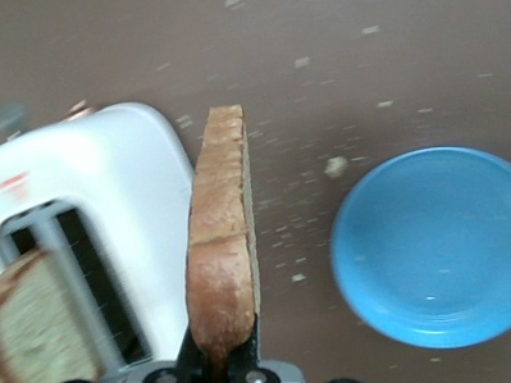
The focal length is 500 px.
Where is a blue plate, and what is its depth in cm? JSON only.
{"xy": [445, 236], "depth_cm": 47.4}
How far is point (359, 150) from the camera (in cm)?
47.6
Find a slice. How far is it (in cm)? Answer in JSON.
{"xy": [37, 346], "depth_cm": 32.9}
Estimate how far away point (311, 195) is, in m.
0.49
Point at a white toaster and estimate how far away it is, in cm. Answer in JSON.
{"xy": [91, 188], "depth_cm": 34.6}
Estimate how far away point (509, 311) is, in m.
0.46
